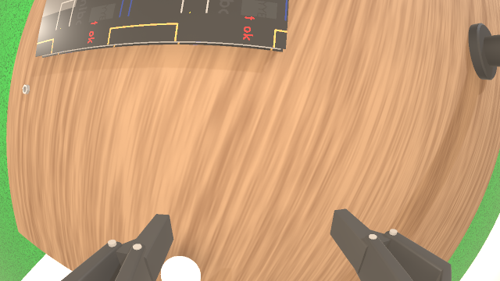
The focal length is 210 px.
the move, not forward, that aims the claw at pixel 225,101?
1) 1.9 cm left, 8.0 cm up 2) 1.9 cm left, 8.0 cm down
1

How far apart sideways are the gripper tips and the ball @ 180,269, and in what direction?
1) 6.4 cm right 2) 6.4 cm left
2

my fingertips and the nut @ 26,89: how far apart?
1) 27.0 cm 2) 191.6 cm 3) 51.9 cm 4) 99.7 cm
1

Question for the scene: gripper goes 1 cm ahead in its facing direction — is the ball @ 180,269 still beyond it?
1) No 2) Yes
2

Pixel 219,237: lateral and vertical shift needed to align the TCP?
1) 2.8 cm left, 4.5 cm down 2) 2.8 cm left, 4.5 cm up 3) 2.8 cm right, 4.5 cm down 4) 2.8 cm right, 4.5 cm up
1

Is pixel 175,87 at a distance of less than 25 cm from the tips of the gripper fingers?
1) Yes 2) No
1

